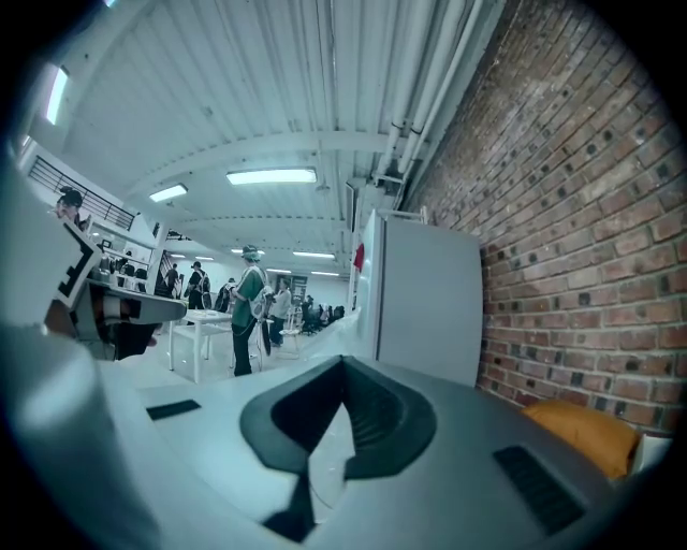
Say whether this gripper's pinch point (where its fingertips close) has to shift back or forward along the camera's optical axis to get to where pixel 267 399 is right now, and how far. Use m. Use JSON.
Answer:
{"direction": "back", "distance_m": 0.053}

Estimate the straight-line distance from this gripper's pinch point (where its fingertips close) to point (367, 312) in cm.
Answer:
48.8

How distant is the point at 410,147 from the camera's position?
1.156 metres

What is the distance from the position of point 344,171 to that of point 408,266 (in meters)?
2.034

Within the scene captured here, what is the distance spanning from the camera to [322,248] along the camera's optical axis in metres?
4.197

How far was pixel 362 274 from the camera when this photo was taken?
0.800 m

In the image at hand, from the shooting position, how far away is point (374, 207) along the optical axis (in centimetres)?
227.9

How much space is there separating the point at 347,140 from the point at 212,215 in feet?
11.987

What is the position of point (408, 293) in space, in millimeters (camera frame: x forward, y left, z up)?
(594, -229, -67)

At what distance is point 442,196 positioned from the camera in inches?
43.95

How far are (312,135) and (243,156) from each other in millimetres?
890

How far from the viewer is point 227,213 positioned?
305.1 cm

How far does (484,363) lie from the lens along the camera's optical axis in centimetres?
57.7

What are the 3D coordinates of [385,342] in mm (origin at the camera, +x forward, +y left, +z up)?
(555, -136, -238)

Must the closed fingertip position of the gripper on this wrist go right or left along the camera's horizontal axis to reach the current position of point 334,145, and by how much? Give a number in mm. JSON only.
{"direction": "left", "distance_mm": 138}

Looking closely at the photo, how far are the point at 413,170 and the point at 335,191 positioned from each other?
1283 millimetres

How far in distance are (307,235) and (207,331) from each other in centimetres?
292.4

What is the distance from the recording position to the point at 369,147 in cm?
142.7

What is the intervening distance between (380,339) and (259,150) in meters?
2.209

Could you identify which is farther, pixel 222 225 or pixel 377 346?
pixel 222 225

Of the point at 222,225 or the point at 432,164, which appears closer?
the point at 432,164

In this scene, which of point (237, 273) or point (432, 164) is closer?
point (432, 164)

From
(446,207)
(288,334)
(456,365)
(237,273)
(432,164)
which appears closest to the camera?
(456,365)

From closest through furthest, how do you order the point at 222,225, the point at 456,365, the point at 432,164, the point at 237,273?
1. the point at 456,365
2. the point at 432,164
3. the point at 222,225
4. the point at 237,273

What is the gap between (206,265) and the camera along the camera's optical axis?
12.951ft

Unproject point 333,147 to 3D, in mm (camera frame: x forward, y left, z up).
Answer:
(1431, 156, 1343)

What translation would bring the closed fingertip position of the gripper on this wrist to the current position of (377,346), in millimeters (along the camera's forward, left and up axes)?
(445, -112, -199)
